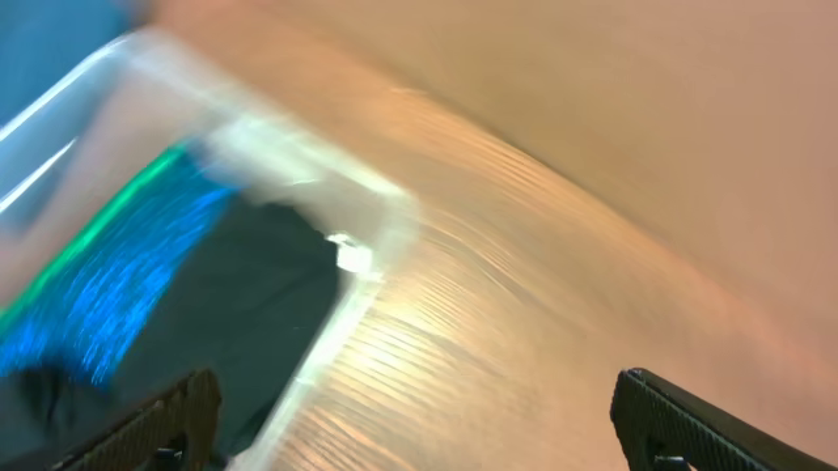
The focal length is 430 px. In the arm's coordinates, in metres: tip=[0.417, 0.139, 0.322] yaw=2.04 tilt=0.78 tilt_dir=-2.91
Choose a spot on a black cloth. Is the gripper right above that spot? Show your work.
Black cloth: pixel (242, 309)
Where the gripper would land: (337, 379)
Gap right in the image ≈ -0.082 m
Gap up in the image ≈ 0.054 m
Image right, in the arm's axes = (cos(yaw), sin(yaw)) = (cos(2.04), sin(2.04)) = (-0.452, 0.892)
Image up, in the arm's axes = (-sin(yaw), cos(yaw)) = (-0.892, -0.452)
Move = gap right × image right + gap up × image up = -0.082 × (-0.452, 0.892) + 0.054 × (-0.892, -0.452) = (-0.011, -0.098) m
Target = tip + move = (0.417, 0.139) + (-0.011, -0.098) = (0.406, 0.041) m
Distance to move = √((-0.011)² + (-0.098)²) = 0.099 m
Lined up (within 0.02 m)? 0.099 ≥ 0.02, so no
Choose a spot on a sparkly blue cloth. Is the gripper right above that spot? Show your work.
Sparkly blue cloth: pixel (128, 246)
Where the gripper would land: (337, 379)
Gap right in the image ≈ -0.181 m
Gap up in the image ≈ 0.104 m
Image right, in the arm's axes = (cos(yaw), sin(yaw)) = (cos(2.04), sin(2.04)) = (-0.452, 0.892)
Image up, in the arm's axes = (-sin(yaw), cos(yaw)) = (-0.892, -0.452)
Move = gap right × image right + gap up × image up = -0.181 × (-0.452, 0.892) + 0.104 × (-0.892, -0.452) = (-0.011, -0.208) m
Target = tip + move = (0.417, 0.139) + (-0.011, -0.208) = (0.406, -0.069) m
Distance to move = √((-0.011)² + (-0.208)²) = 0.208 m
Lined up (within 0.02 m)? 0.208 ≥ 0.02, so no
